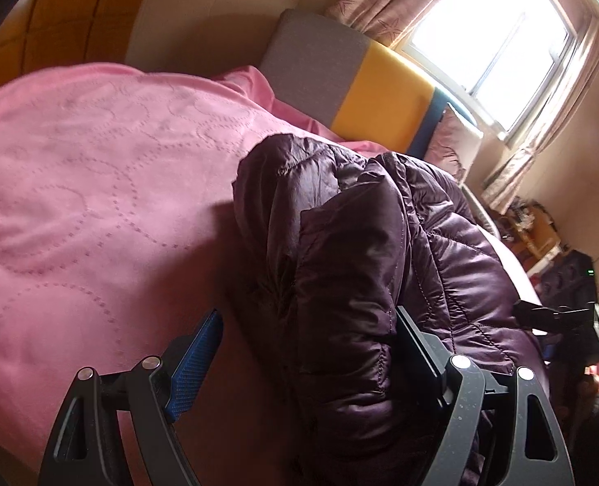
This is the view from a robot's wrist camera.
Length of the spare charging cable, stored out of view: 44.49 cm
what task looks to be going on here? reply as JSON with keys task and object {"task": "handling or folding a garment on a bed", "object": "dark purple puffer garment"}
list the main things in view A puffer garment, a bed with a cover, a headboard, a pillow, a window, curtains and black gripper parts.
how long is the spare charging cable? 44.49 cm
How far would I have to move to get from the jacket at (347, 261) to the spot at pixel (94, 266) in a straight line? 17.5 cm
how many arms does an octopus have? An octopus has eight arms.
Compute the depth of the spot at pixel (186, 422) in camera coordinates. Approximately 11.1 cm.
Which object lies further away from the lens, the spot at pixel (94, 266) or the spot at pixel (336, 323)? I'd go with the spot at pixel (94, 266).
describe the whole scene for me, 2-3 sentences A bedroom seen from a gripper camera, with a dark purple quilted puffer garment bunched up on a bed with a pink cover. The headboard has grey, yellow and blue sections, and a bright window with curtains is behind it. Black gripper fingers show at the bottom, and part of another dark device is at the right edge.
